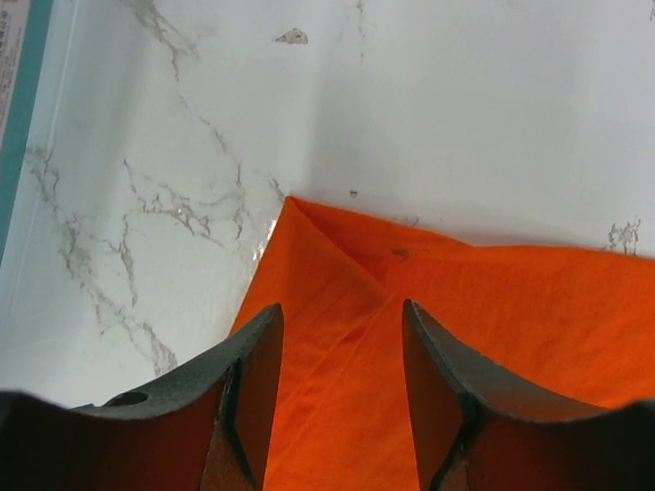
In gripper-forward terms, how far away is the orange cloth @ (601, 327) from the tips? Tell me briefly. Close to 1.4 cm.
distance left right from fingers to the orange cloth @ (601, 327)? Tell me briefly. Best guess: 10.8 cm to the right.
